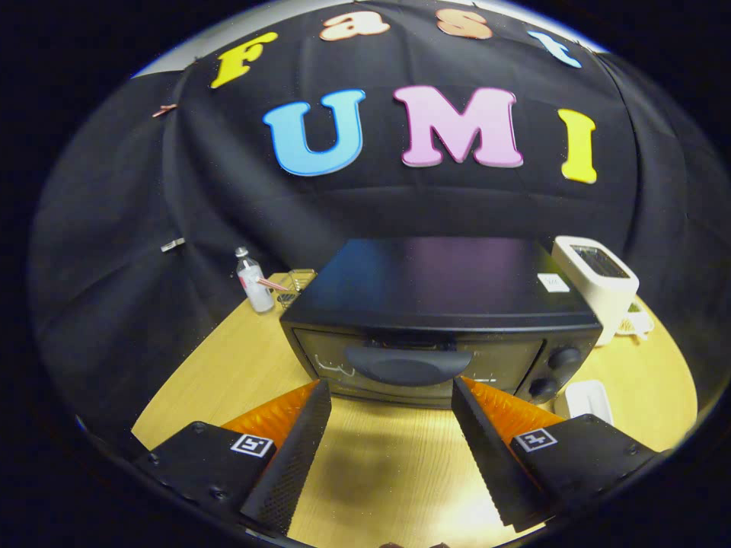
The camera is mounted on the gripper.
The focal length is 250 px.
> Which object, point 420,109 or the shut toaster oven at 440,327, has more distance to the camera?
Point 420,109.
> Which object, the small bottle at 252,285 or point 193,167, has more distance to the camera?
Point 193,167.
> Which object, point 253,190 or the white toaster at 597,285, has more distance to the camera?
Point 253,190.
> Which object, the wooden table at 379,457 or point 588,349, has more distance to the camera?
The wooden table at 379,457.
